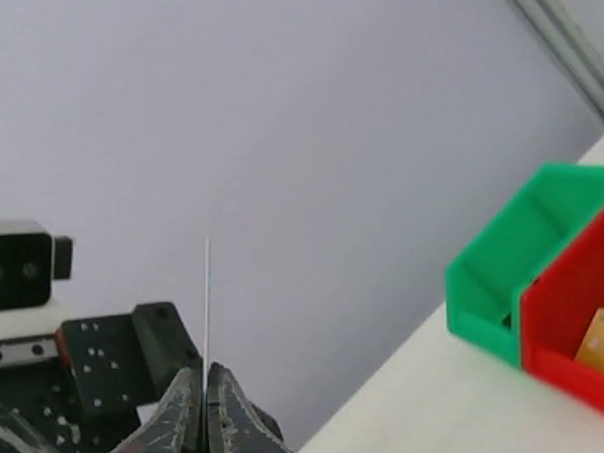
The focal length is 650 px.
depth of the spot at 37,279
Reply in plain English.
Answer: From the viewpoint of this photo, the spot at 37,279 is 0.313 metres away.
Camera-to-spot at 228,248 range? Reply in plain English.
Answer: Looking through the camera, the spot at 228,248 is about 0.752 metres away.
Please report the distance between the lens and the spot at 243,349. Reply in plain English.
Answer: The spot at 243,349 is at a depth of 0.773 metres.
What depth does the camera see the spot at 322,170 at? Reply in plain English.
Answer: From where the picture was taken, the spot at 322,170 is about 0.773 metres away.
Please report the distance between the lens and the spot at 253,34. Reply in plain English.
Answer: The distance between the camera and the spot at 253,34 comes out to 0.730 metres.
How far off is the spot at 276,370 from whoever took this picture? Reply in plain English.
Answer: The spot at 276,370 has a depth from the camera of 0.789 metres.
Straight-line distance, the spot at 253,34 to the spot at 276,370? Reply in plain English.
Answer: The spot at 253,34 and the spot at 276,370 are 0.391 metres apart.
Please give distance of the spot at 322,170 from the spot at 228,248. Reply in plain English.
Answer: The spot at 228,248 lies at a distance from the spot at 322,170 of about 0.142 metres.
